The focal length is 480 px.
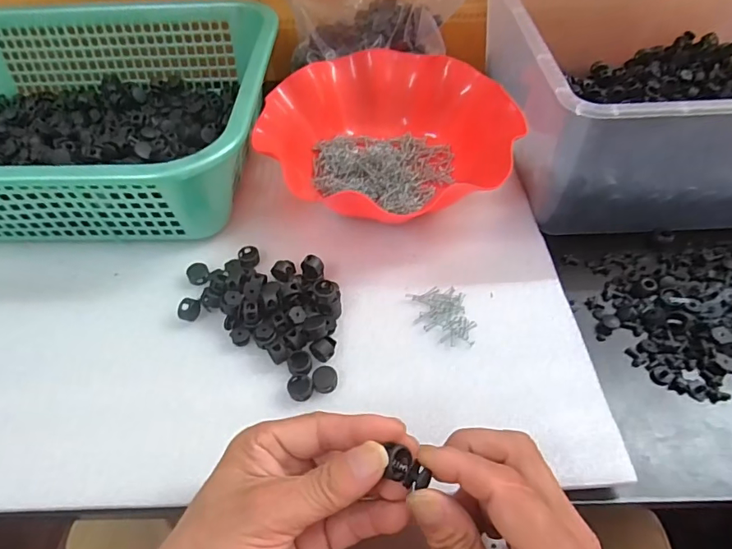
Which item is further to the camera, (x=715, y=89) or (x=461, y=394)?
(x=715, y=89)

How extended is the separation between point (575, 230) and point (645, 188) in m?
0.060

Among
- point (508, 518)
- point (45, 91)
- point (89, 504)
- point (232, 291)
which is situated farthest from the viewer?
point (45, 91)

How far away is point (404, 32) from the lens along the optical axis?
0.485 meters

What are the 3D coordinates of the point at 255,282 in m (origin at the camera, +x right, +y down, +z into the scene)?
(-0.086, 0.006, 0.368)

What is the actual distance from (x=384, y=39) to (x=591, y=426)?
1.317ft

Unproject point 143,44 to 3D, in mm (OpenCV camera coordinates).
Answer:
(-253, -261, 537)

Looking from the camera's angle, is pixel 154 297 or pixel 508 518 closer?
pixel 508 518

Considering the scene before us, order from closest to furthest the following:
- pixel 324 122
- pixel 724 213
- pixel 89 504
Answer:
pixel 89 504 → pixel 724 213 → pixel 324 122

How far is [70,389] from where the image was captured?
33.4 cm

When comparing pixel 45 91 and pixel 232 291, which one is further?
pixel 45 91

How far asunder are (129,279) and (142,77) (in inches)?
11.63

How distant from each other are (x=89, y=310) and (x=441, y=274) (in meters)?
0.284

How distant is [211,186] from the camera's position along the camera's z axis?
39.6 centimetres

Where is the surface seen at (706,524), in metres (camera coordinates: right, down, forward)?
(0.467, 0.344, 0.676)

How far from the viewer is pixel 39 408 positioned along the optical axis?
1.062ft

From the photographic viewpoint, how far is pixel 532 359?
1.125 ft

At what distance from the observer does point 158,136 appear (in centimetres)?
43.0

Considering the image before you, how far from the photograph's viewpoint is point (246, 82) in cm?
39.5

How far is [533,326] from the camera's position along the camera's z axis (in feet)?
1.179

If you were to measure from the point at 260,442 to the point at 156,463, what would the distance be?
0.106 meters

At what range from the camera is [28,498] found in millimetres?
288

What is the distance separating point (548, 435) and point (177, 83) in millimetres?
528
